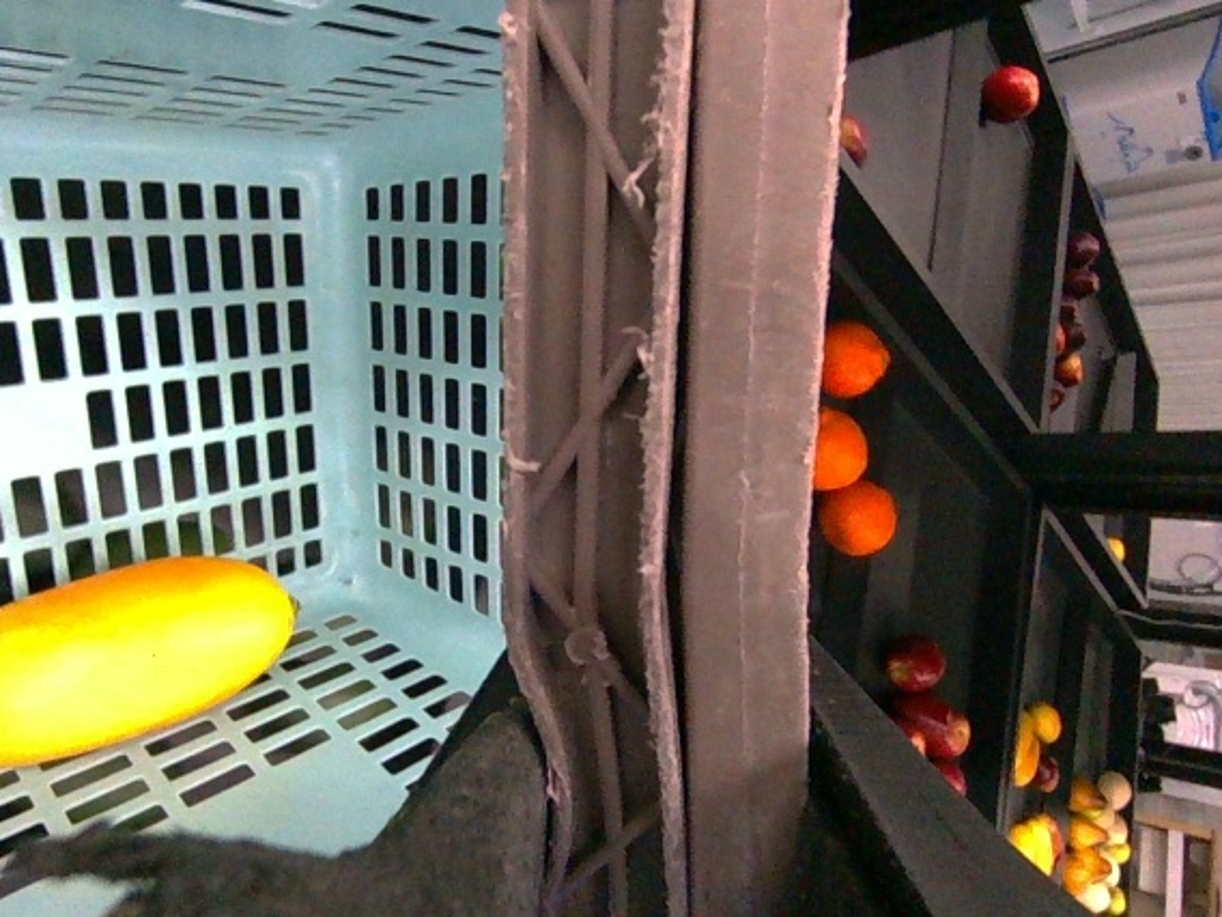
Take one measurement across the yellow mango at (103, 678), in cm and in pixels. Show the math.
Actual size ≈ 5.7 cm
Opposite edges: (71, 581), (124, 740)
Size in the image = √((124 - 71)² + (740 - 581)²) = 168 px
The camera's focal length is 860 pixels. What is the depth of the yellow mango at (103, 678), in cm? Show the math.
Depth = focal length × actual size / size in the image = 860 × 5.7 / 168 = 29.2 cm
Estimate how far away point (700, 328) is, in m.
0.074
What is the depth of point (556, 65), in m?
0.074
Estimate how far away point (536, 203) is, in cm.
7.9
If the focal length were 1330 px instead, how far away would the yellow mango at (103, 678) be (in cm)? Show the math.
Depth = focal length × actual size / size in the image = 1330 × 5.7 / 168 = 45.1 cm
